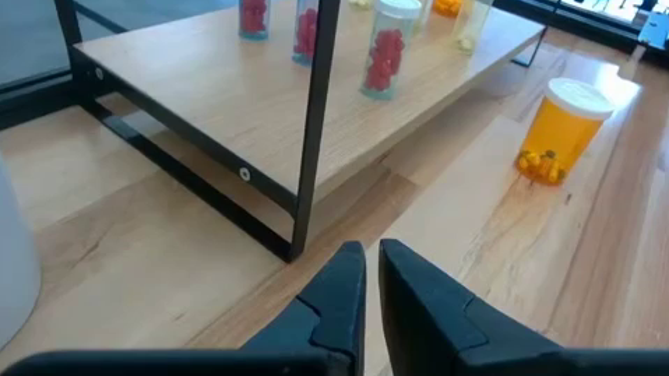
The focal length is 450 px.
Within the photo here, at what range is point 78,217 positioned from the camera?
0.230 m

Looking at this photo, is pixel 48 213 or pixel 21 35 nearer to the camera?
pixel 48 213

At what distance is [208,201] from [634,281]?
25.3 centimetres

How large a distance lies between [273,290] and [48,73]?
21.8cm

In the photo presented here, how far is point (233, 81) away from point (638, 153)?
34.6 centimetres

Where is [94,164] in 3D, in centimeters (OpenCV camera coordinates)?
(-14.2, -1.4, 26.3)

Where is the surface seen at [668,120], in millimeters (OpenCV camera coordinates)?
(333, -67, 451)

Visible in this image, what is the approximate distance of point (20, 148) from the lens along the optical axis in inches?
10.25

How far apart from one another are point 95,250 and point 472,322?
0.203 metres

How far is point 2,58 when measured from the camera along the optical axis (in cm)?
176.2

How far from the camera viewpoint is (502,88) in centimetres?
44.6

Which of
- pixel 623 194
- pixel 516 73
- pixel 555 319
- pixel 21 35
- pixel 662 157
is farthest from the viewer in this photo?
pixel 21 35

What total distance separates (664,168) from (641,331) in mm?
200

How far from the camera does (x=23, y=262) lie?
17.6cm

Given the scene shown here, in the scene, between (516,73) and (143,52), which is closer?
(143,52)

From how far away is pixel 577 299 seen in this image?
0.816 ft

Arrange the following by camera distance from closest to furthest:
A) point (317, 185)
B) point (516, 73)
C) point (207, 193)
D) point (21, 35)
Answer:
point (317, 185), point (207, 193), point (516, 73), point (21, 35)

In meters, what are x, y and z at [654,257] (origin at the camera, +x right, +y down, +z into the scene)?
(0.202, 0.044, 0.287)

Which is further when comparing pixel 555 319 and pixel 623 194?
pixel 623 194

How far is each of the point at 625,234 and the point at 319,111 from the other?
0.245 meters

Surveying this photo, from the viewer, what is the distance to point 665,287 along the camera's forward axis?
268 millimetres

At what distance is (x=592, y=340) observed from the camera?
0.229 metres

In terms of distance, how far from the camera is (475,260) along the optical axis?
0.845ft
